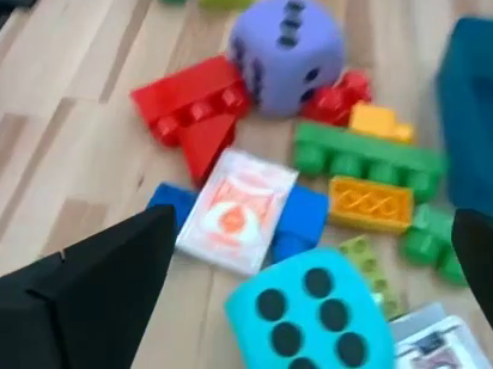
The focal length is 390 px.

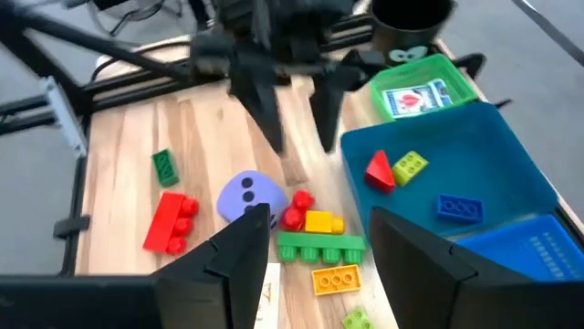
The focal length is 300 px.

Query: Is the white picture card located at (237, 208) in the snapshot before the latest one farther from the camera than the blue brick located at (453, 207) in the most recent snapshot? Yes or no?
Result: No
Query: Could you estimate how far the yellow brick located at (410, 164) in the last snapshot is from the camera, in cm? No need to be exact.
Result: 48cm
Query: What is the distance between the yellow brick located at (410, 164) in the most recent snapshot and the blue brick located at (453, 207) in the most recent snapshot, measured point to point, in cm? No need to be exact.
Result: 9cm
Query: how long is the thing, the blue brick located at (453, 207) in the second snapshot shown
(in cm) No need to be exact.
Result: 7cm
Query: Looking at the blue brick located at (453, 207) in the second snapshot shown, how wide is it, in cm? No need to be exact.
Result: 4cm
